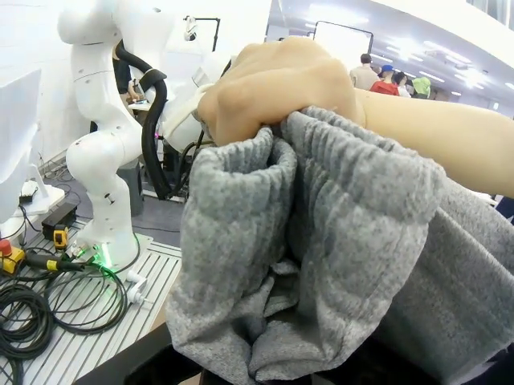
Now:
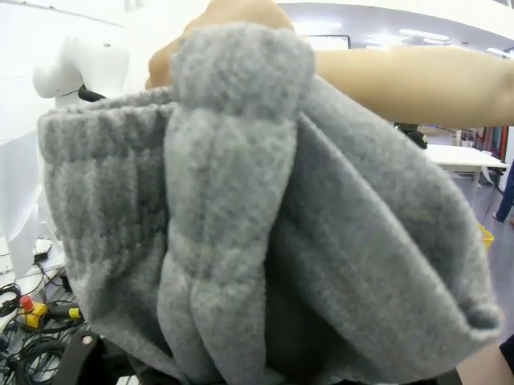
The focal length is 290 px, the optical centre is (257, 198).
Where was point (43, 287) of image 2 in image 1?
[23, 232]
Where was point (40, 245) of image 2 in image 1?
[26, 188]
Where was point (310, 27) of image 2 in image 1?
[336, 15]
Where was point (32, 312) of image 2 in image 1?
[9, 257]
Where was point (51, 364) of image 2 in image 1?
[22, 314]
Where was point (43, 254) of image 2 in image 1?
[28, 197]
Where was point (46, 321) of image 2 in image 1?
[22, 267]
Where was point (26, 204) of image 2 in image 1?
[19, 145]
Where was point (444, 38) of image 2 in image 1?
[466, 60]
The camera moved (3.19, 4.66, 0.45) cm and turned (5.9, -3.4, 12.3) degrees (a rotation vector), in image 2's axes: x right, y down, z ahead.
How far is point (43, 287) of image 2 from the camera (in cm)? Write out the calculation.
Same point in image 1: (23, 232)
Lens distortion: too large to triangulate
Depth ≈ 74.4 cm
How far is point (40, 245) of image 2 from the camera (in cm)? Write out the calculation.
Same point in image 1: (26, 188)
Lens distortion: too large to triangulate
Depth ≈ 87.5 cm
